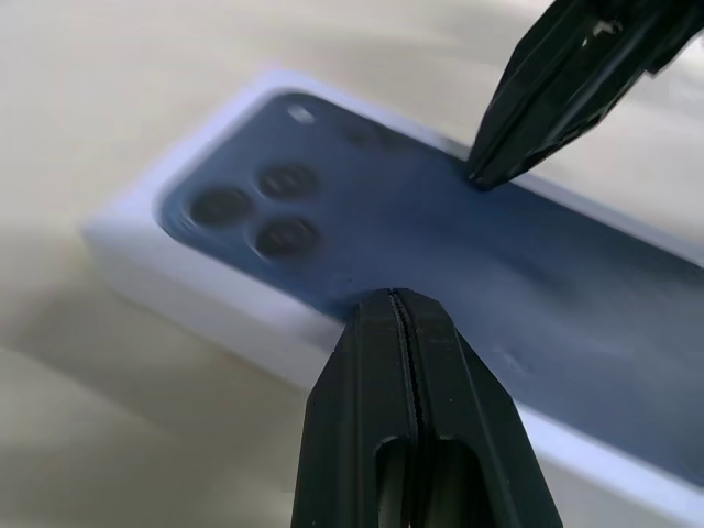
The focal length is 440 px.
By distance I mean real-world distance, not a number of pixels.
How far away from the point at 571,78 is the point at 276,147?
84mm

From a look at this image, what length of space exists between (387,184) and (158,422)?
8.4cm

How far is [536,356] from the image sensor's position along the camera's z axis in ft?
0.321

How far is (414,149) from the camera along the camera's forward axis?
135 millimetres

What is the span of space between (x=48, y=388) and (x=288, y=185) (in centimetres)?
7.6

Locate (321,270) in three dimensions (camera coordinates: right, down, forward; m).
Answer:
(-0.008, 0.001, 0.101)

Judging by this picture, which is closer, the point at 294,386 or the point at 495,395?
the point at 495,395

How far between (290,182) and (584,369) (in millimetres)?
85

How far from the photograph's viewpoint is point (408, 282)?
0.342ft

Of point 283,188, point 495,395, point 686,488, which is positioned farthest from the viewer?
point 283,188

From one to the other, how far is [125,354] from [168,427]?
0.021m

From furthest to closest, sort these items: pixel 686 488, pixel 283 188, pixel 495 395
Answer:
pixel 283 188, pixel 686 488, pixel 495 395

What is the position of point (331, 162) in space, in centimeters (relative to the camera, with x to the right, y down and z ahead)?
(-0.7, -2.9, 12.3)

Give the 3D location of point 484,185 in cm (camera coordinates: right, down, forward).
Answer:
(3.8, -2.3, 12.6)

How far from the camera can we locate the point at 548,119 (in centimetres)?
12.1

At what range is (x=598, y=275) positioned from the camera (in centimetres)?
11.8

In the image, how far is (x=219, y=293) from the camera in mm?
99

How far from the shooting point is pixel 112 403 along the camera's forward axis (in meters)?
0.101

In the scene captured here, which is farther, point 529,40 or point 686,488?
point 529,40

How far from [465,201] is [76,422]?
0.375ft

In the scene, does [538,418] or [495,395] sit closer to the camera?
[495,395]

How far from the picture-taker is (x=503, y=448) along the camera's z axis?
57 mm

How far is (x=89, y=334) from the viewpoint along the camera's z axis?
0.351 feet
